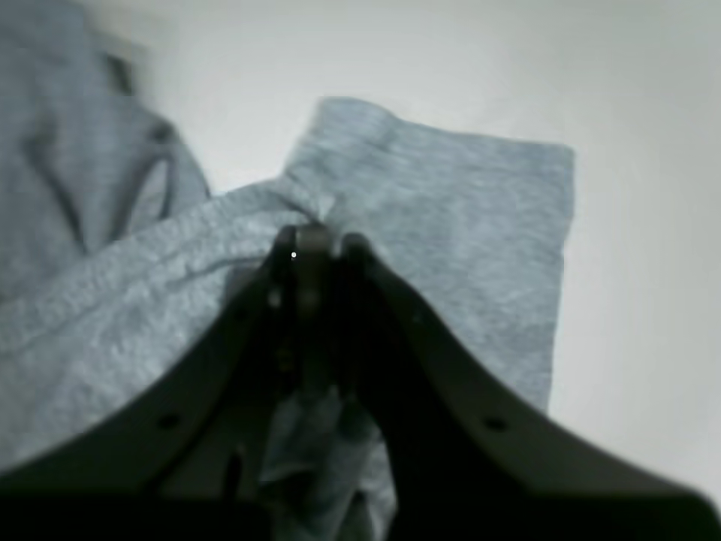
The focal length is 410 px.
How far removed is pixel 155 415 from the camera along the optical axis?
56mm

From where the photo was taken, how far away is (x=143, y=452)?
0.160 ft

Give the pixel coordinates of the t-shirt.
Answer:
[444,204]

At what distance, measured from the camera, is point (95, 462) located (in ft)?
0.151

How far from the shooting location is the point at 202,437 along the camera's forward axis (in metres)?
0.055

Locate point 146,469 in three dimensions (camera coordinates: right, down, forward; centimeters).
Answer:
(-2.5, 2.3, 4.6)

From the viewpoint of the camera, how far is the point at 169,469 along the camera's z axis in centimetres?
4.8

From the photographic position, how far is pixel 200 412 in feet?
0.187

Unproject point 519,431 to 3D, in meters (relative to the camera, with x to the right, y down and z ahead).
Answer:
(0.021, 0.022, 0.057)

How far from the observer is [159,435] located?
5.2cm

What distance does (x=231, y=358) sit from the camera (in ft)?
0.228
